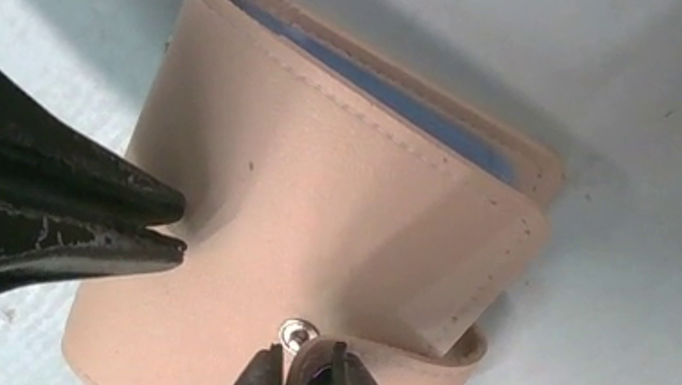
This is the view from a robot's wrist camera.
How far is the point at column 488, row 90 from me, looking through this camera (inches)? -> 5.8 in
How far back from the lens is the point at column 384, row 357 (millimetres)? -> 149 mm
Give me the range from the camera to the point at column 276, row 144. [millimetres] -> 142 mm
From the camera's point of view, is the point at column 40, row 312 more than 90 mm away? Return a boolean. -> true
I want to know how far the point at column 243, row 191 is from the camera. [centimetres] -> 14.8 cm
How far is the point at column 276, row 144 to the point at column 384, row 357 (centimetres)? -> 4.6 cm
